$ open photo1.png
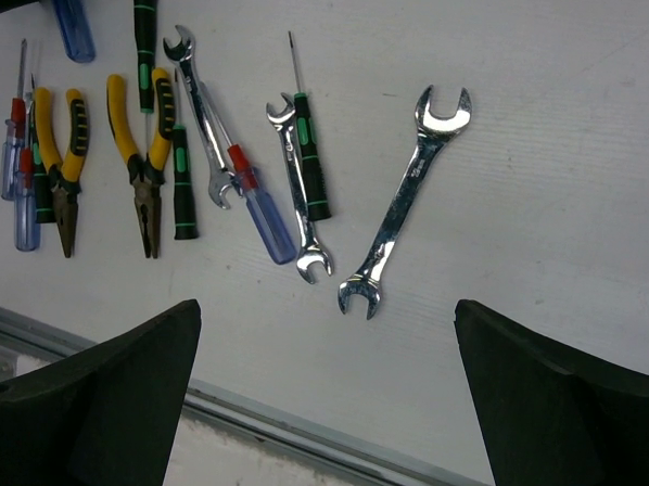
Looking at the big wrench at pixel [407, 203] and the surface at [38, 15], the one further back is the surface at [38, 15].
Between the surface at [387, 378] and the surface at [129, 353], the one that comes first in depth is the surface at [129, 353].
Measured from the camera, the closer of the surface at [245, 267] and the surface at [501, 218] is the surface at [501, 218].
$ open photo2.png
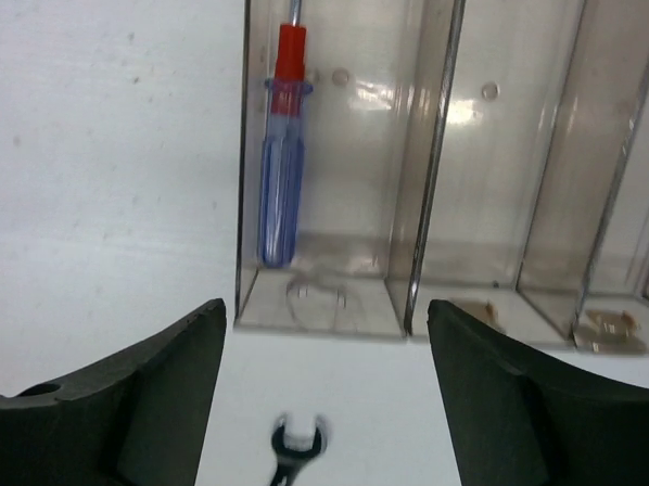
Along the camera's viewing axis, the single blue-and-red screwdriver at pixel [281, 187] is 226 mm out.
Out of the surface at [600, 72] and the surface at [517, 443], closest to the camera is the surface at [517, 443].
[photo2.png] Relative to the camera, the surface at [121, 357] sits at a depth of 95 mm.
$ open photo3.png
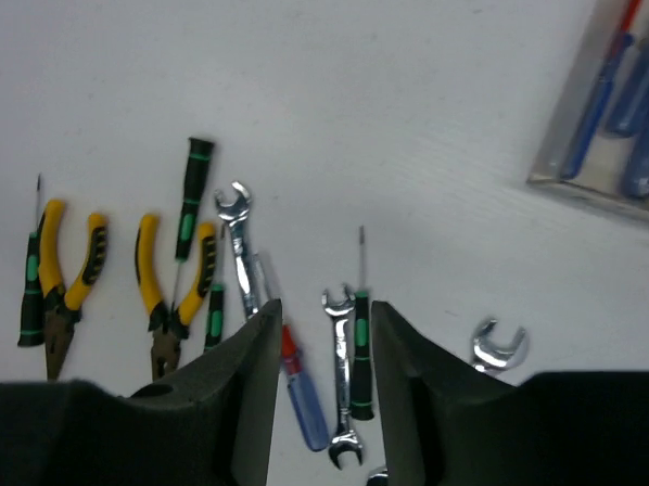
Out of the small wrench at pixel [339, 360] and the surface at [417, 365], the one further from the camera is the small wrench at pixel [339, 360].
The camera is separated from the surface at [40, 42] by 345 mm.
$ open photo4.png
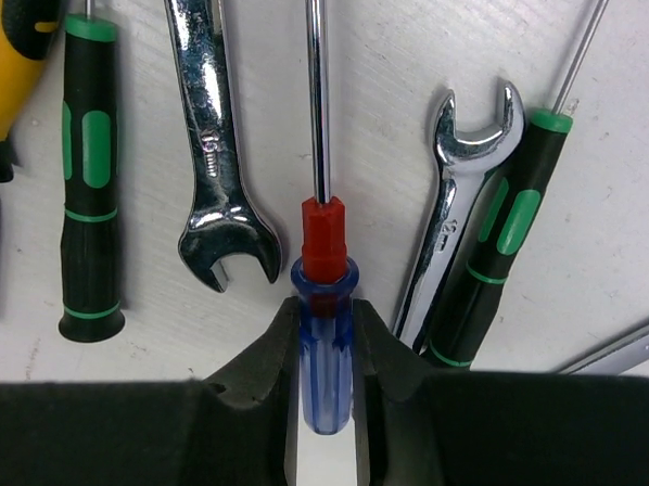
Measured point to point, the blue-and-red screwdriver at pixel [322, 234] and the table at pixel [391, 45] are 51 mm apart.
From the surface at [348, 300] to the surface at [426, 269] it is 28 mm.
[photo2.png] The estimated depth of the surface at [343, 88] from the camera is 230 mm.
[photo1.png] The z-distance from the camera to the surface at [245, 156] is 350 mm.
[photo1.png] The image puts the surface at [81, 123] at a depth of 393 mm.
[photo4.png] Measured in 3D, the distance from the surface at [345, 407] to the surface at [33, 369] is 126 mm.
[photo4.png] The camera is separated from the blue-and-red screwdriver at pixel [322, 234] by 118 mm.
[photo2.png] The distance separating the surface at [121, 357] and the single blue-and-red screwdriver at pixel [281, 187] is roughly 144 mm.
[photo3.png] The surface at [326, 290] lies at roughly 330 mm from the camera.
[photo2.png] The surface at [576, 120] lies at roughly 235 mm from the camera.
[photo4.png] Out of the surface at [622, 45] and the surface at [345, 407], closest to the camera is the surface at [622, 45].
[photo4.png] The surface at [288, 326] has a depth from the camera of 118 mm.
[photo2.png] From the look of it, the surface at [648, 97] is 231 mm from the camera.
